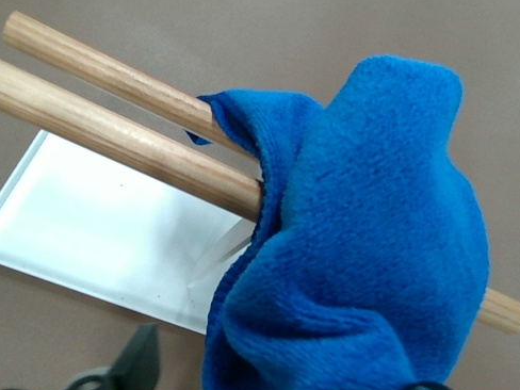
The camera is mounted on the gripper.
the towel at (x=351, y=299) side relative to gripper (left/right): right
